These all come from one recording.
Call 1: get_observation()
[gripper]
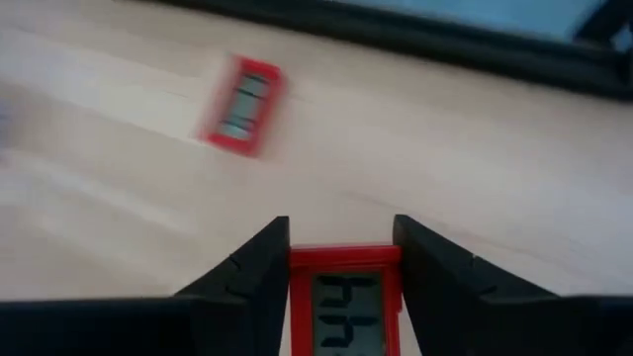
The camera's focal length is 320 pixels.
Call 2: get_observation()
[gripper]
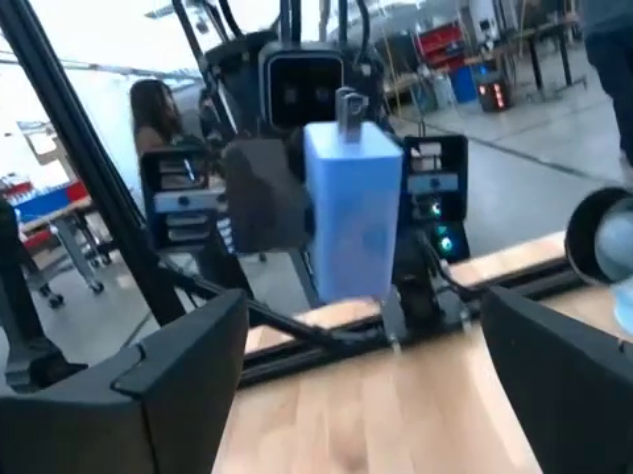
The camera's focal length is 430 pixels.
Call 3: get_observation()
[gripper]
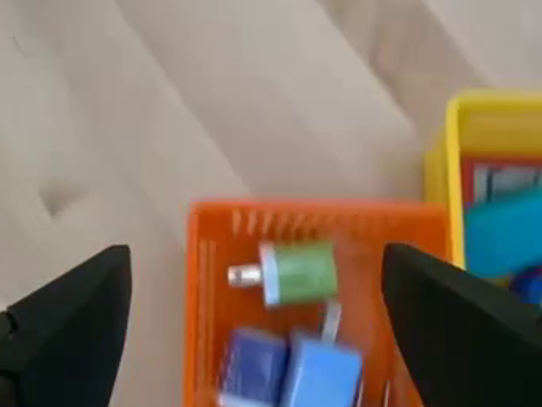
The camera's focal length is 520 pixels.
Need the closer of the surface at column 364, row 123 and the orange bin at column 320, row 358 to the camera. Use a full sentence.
Depth-wise, of the surface at column 364, row 123 and the orange bin at column 320, row 358, the nearer is the orange bin at column 320, row 358.

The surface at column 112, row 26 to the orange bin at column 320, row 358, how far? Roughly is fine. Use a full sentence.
A straight line from the surface at column 112, row 26 to the orange bin at column 320, row 358 would be 20 centimeters long.

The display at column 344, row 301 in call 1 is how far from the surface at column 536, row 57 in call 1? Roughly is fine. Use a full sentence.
Measured point to point, the surface at column 536, row 57 in call 1 and the display at column 344, row 301 in call 1 are 20 centimeters apart.

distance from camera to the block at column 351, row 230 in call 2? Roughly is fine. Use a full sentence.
The distance between the lens and the block at column 351, row 230 in call 2 is 14 centimeters.

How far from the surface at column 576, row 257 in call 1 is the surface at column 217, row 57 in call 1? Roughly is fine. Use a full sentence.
Measured point to point, the surface at column 217, row 57 in call 1 and the surface at column 576, row 257 in call 1 are 27 centimeters apart.

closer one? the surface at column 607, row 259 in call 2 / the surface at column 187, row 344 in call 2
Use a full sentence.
Between the surface at column 607, row 259 in call 2 and the surface at column 187, row 344 in call 2, the lens is nearest to the surface at column 187, row 344 in call 2.

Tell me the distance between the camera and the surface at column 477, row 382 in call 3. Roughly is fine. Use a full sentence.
The estimated depth of the surface at column 477, row 382 in call 3 from the camera is 8 centimeters.

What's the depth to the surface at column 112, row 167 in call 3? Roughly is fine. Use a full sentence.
Measured from the camera, the surface at column 112, row 167 in call 3 is 27 centimeters away.

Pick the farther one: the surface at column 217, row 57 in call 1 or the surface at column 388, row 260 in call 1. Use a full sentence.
Between the surface at column 217, row 57 in call 1 and the surface at column 388, row 260 in call 1, the more distant from the lens is the surface at column 217, row 57 in call 1.

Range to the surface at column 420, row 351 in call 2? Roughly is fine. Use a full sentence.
The range from the camera to the surface at column 420, row 351 in call 2 is 61 centimeters.

